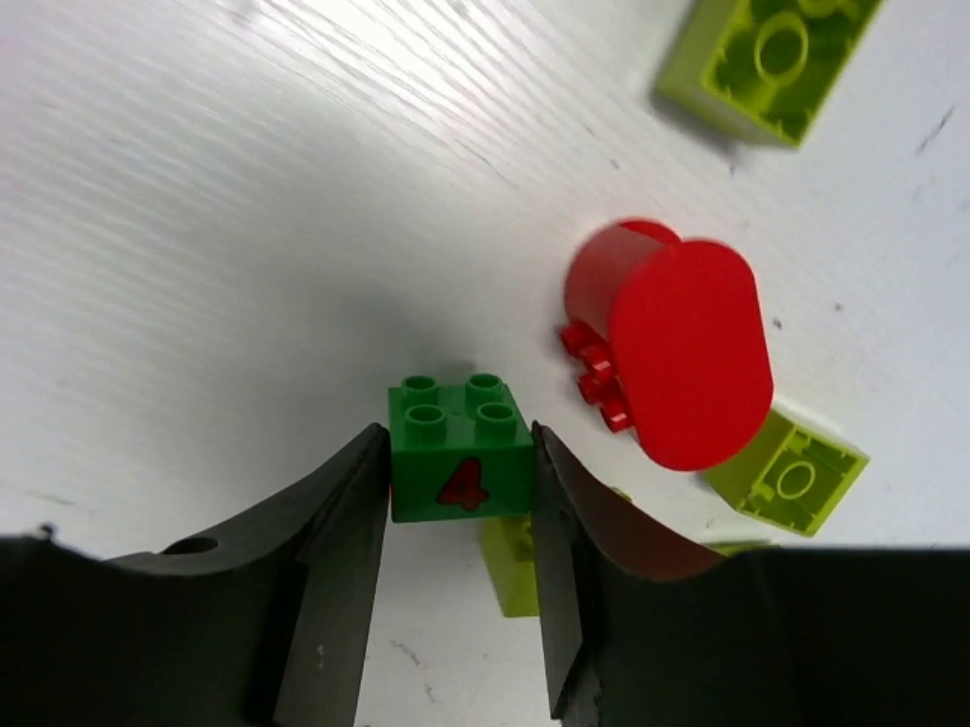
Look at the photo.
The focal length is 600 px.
Q1. how wide would u say the dark green brick is
A1. Roughly 1.2 inches.

